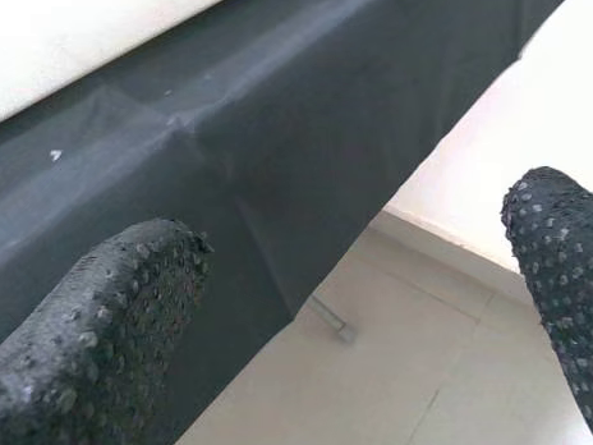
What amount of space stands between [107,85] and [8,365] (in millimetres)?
162

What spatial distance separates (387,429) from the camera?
2.776 feet

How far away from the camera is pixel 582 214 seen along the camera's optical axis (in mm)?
79

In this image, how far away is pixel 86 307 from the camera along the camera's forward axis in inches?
2.65

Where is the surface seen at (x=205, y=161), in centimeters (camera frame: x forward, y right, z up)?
(16.8, -2.9, 2.0)

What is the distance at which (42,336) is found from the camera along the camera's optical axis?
64mm

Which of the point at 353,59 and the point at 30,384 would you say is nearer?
the point at 30,384

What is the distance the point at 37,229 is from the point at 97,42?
0.303 feet

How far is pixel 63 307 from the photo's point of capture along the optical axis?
6.7 centimetres

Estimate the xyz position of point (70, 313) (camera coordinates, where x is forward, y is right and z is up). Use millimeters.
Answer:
(66, -28, -11)

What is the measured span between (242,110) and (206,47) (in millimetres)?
52

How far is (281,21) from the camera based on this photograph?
211 mm

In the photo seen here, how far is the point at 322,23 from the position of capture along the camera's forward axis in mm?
207

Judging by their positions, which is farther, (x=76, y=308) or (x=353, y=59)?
(x=353, y=59)

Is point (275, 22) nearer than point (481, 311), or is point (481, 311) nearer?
point (275, 22)

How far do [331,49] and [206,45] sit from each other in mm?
51

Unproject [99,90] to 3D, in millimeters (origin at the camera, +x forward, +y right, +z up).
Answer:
(200, -75, 51)

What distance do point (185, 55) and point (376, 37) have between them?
79 millimetres

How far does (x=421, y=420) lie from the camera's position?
2.779 feet

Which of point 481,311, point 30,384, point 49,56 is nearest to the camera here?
point 30,384

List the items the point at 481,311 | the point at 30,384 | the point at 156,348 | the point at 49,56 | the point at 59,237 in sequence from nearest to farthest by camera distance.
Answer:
the point at 30,384 < the point at 156,348 < the point at 59,237 < the point at 49,56 < the point at 481,311

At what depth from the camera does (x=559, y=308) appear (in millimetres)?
82

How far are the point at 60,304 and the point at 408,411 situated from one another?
2.858ft
